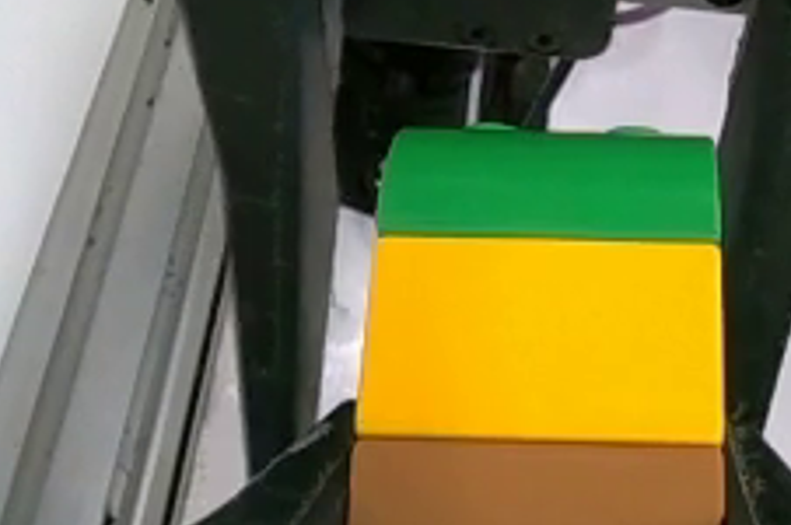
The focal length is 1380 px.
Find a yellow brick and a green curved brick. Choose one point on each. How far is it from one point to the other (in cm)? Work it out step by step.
Yellow brick: pixel (575, 341), depth ≈ 12.2 cm
Green curved brick: pixel (481, 183), depth ≈ 13.0 cm
Difference in the image plane ≈ 1.7 cm
Depth difference = 13.0 − 12.2 = 0.8 cm
Distance = √(difference in the image plane² + depth difference²) = √(1.7² + 0.8²) = 1.9 cm
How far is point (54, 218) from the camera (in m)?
0.475
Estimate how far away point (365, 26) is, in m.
0.202
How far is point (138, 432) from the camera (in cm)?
45.6
